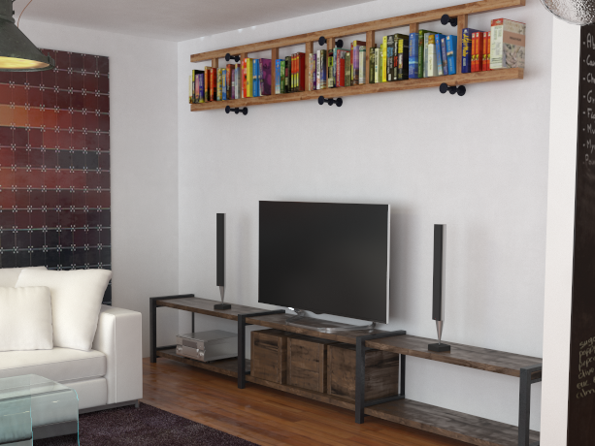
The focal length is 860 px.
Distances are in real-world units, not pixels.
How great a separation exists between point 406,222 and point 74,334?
2050 millimetres

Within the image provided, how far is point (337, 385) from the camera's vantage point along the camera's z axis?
520cm

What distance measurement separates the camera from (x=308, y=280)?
553 cm

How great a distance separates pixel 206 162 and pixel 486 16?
109 inches

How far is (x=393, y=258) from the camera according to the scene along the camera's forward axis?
522cm

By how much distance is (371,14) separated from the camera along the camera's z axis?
210 inches

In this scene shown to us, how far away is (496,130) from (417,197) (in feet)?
2.20

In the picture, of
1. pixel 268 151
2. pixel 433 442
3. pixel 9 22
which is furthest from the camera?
pixel 268 151

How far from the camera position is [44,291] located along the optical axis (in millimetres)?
5162

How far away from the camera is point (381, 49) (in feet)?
16.6

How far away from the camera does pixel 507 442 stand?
4.23 metres

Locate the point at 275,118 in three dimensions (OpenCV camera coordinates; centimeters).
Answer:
(-15, -73, 607)

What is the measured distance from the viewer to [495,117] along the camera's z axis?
4617 millimetres

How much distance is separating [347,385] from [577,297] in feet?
6.01

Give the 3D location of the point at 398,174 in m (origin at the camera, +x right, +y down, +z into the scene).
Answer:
(0.61, -0.29, 5.17)

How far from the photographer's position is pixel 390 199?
17.1 feet

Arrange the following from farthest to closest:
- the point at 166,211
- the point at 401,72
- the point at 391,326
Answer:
1. the point at 166,211
2. the point at 391,326
3. the point at 401,72

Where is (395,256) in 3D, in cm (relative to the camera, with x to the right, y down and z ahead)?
(60, 20, 520)

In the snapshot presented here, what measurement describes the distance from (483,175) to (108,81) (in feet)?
10.5

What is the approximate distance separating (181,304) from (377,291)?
1.91 m

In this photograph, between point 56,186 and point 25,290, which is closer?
point 25,290

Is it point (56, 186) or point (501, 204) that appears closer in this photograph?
point (501, 204)
